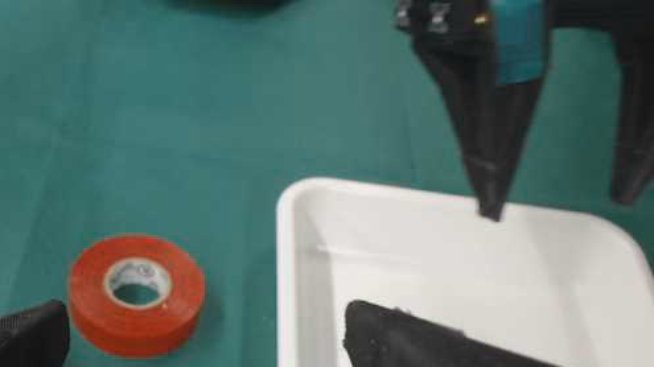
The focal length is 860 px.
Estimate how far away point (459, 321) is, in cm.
50.0
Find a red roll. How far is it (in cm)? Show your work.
Location: (127, 330)
Edges: (69, 296), (204, 296)
Size in the image = 204 − 69 = 135 px
Actual size ≈ 7.1 cm
Depth = focal length × actual size ÷ size in the image = 860 × 7.1 ÷ 135 = 45.2 cm
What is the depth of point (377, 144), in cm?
59.9
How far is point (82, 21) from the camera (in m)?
0.64
